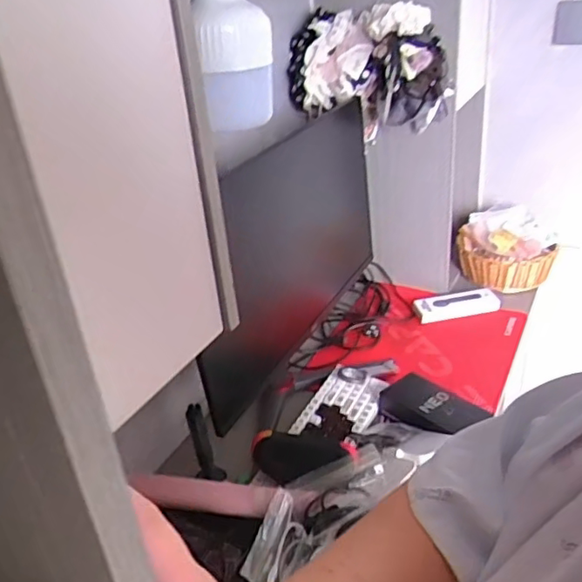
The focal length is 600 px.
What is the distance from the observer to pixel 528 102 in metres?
1.305

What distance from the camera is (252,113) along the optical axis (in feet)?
1.829

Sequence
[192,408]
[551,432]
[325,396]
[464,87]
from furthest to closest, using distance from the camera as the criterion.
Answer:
1. [464,87]
2. [325,396]
3. [192,408]
4. [551,432]

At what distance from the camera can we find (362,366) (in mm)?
1178

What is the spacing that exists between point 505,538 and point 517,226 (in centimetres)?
116.7

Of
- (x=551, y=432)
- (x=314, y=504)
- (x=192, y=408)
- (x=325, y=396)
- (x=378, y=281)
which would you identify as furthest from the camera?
(x=378, y=281)

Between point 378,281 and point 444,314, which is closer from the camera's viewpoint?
point 444,314

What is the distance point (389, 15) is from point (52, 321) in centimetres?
104.8

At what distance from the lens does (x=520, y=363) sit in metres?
1.197

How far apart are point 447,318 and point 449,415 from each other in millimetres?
379

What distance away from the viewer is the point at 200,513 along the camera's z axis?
0.904 metres

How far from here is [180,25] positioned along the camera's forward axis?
46.8 cm

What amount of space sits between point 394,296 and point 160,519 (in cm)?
125.1

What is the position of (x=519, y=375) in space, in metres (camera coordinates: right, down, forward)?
(0.458, 0.170, 1.197)

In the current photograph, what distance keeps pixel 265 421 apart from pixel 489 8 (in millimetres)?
917

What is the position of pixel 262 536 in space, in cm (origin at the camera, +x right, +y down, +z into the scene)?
(-3.5, 30.7, 74.9)

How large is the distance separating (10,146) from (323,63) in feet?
3.563

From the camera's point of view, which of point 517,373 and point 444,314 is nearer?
point 517,373

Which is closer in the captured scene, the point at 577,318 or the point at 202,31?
the point at 202,31

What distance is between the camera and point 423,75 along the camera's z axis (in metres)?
1.074

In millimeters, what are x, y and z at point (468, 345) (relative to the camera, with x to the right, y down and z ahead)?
(370, 114, 1249)

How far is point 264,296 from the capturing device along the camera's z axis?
4.928 feet

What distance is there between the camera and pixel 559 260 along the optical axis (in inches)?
52.59
